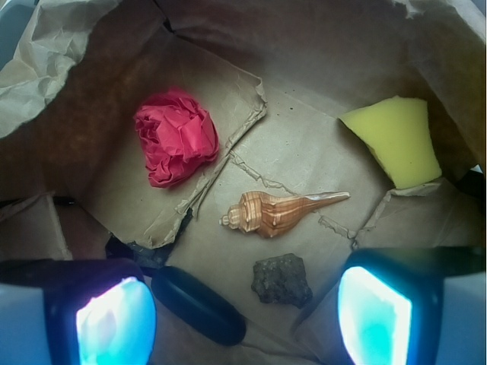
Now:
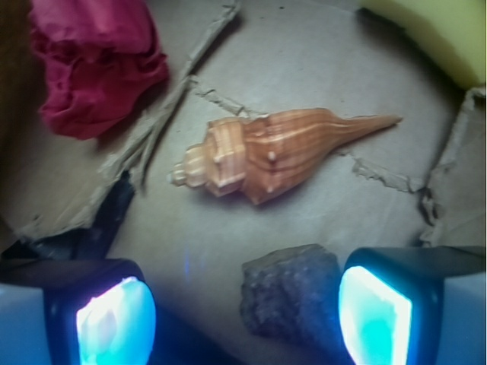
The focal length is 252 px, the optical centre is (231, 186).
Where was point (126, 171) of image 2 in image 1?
[189, 208]
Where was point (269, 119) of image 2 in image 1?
[275, 205]
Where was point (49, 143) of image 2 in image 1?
[134, 177]
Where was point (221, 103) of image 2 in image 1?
[247, 171]
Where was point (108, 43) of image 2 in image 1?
[196, 155]
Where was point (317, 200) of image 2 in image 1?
[296, 235]
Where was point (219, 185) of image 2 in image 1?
[246, 230]
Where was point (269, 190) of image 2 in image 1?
[271, 236]
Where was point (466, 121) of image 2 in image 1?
[383, 206]
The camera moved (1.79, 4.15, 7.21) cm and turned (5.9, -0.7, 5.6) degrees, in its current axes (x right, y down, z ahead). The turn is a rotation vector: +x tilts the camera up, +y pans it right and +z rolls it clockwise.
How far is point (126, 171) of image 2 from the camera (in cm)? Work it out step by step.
Match in image 1: (189, 208)
Lens distortion: small
Without the rotation = (189, 208) rotated by (-5.9, 0.7, -5.6) degrees = (195, 238)
Disparity in x = 195 − 126 = 69 px
Pixels from centre = 195 − 231 = -36 px
Depth = (focal length × move right − pixels from centre × move ahead) / disparity = (252 × 1.79 − (-36) × 7.21) / 69 = (451.08 − (-259.56)) / 69 = 710.64 / 69 = 10.3 cm
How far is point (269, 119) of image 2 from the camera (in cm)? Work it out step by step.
Match in image 1: (275, 205)
Lens distortion: small
Without the rotation = (275, 205) rotated by (-5.9, 0.7, -5.6) degrees = (282, 227)
Disparity in y = 227 − 119 = 108 px
Pixels from centre = 227 − 186 = 41 px
Depth = (focal length × move down − pixels from centre × move ahead) / disparity = (252 × 4.15 − 41 × 7.21) / 108 = (1045.8 − 295.61) / 108 = 750.19 / 108 = 6.9 cm
